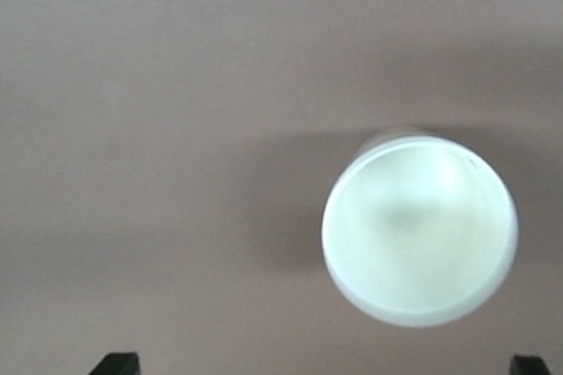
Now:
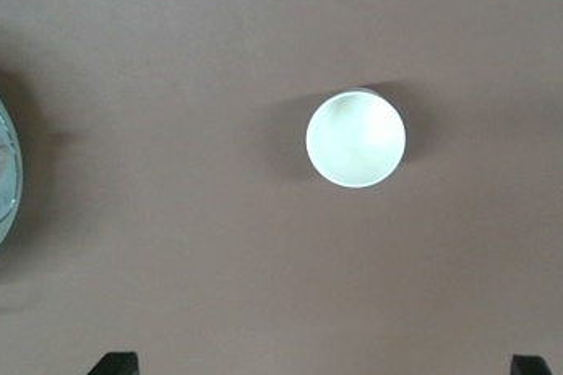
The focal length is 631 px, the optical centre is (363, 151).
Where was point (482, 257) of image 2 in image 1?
out of view
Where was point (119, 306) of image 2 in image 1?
out of view
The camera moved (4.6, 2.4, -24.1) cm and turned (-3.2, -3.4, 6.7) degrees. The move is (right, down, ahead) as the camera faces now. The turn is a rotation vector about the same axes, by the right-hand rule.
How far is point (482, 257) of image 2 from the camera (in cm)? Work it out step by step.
In image 1: out of view, so can't triangulate
Depth by eye ≈ 60.8 cm
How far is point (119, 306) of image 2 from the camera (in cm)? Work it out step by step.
In image 1: out of view, so can't triangulate
Depth by eye ≈ 61.5 cm
